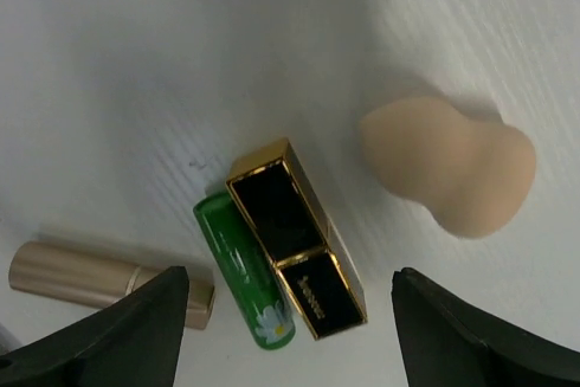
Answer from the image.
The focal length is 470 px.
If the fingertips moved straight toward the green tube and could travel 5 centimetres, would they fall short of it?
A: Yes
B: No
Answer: B
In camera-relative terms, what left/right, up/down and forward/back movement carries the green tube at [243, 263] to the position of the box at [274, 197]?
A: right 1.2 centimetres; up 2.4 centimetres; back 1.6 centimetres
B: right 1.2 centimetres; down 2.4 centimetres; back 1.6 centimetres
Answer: A
